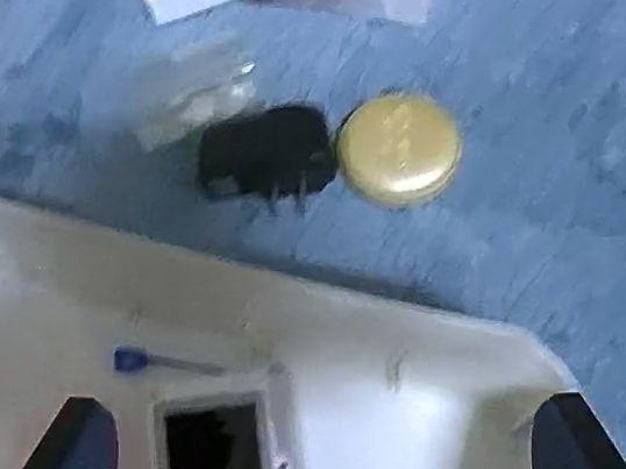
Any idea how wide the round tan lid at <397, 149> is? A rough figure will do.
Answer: roughly 2in
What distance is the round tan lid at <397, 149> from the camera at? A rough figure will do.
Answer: roughly 12in
